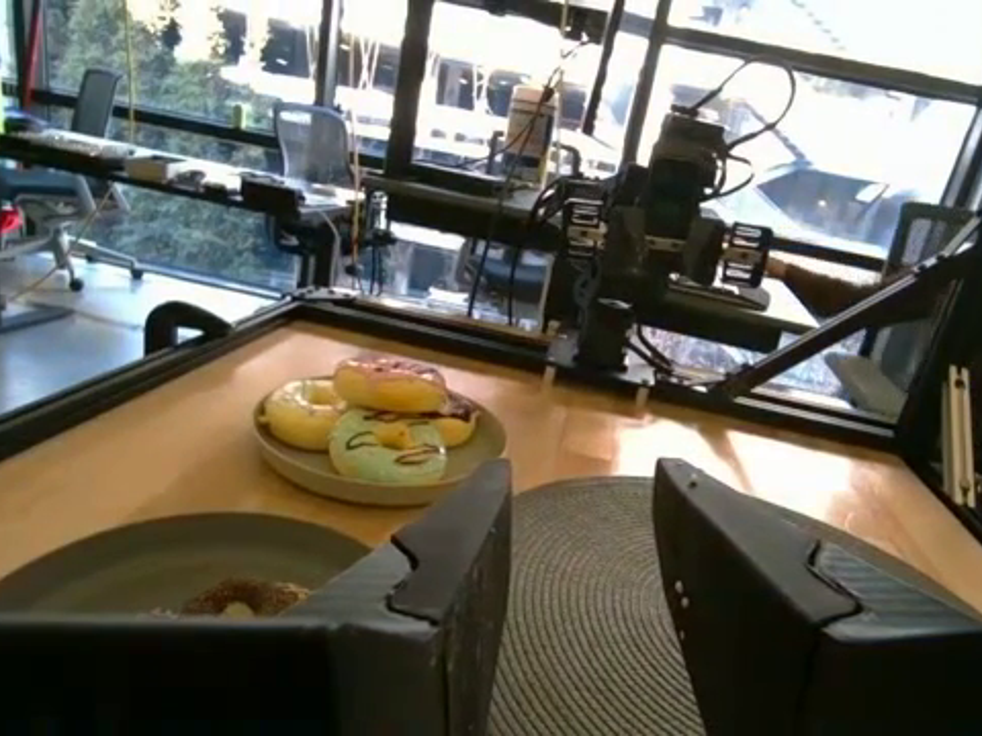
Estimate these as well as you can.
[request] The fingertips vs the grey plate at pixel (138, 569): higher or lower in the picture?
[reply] Higher.
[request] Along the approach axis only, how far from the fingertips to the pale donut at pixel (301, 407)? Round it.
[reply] 36 centimetres.
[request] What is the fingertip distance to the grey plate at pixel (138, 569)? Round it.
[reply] 31 centimetres.
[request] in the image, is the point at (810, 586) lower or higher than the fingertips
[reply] Lower.
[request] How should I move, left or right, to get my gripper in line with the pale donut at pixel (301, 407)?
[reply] Left.
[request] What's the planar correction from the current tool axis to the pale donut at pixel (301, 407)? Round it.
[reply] 18 centimetres left, then 14 centimetres down.
